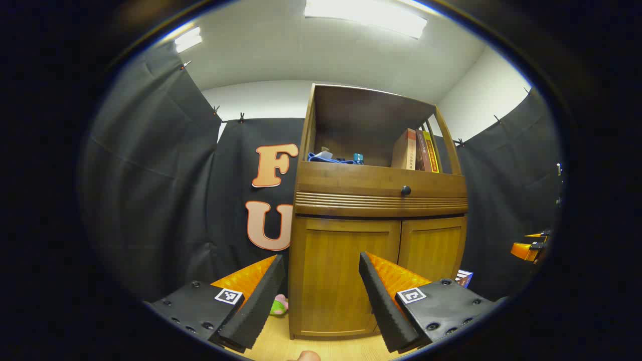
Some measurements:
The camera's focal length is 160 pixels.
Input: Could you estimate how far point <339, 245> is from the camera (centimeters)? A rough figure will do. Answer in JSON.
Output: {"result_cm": 36}
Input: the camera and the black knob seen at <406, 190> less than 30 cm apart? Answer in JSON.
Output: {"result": false}
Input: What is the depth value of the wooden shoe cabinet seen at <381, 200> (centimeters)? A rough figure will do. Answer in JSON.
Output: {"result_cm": 38}
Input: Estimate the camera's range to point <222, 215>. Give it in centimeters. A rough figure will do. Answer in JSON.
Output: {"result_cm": 83}
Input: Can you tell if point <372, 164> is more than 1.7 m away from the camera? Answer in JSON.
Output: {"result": false}
